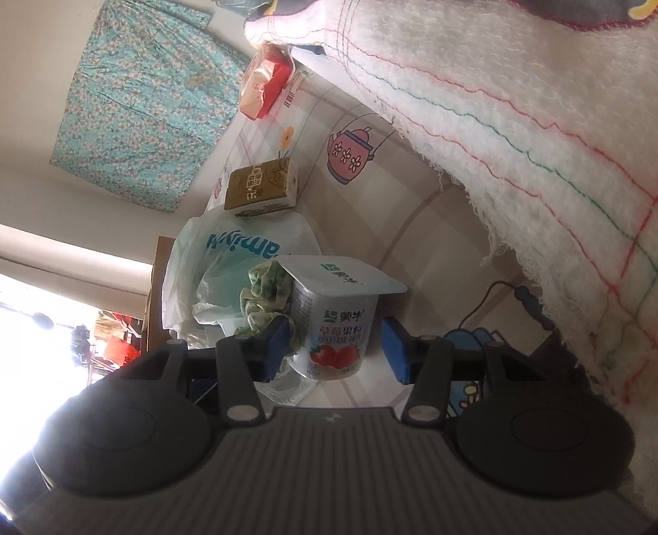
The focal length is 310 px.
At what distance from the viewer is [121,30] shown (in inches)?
44.62

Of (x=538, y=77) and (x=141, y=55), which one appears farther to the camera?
(x=141, y=55)

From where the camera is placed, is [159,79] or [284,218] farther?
[159,79]

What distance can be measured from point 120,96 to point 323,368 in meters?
2.13

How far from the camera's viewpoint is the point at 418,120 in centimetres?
14.4

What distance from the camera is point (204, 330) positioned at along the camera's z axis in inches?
9.73

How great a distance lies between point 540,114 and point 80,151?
7.863ft

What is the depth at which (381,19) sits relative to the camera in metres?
0.16

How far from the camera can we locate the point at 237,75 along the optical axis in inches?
63.77

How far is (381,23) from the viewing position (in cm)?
15.8

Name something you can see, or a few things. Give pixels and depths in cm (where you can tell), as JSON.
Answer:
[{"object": "cloth", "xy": [267, 296], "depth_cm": 15.2}, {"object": "black cable", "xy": [498, 282]}, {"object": "strawberry yogurt cup", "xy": [337, 325], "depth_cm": 13.2}]

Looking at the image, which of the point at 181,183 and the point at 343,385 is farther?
the point at 181,183

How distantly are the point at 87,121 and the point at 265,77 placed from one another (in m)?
1.87

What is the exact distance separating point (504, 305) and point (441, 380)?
8.3 cm

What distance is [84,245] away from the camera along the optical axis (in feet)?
4.63

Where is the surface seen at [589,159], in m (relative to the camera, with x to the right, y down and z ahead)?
(0.073, -0.027, 0.063)

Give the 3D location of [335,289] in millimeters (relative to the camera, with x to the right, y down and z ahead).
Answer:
(1, 15, 131)

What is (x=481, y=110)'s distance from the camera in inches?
4.01
